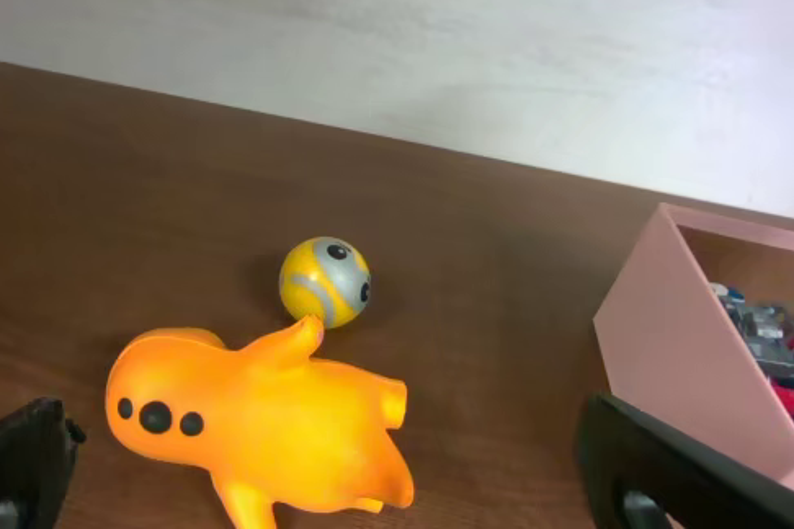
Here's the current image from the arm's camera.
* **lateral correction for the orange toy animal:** left
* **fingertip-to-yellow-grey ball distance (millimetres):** 211
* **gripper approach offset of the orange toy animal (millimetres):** 88
